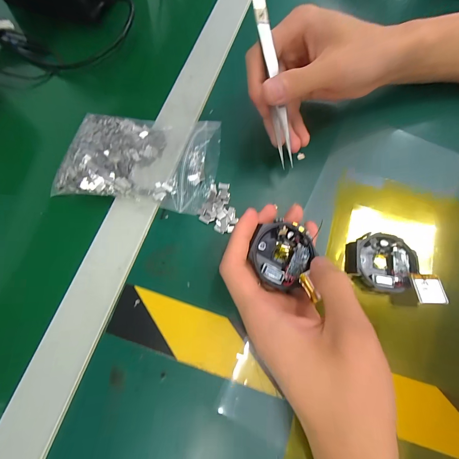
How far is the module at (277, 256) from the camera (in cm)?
18.2
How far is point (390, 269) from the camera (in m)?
0.191
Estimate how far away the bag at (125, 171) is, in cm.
22.9
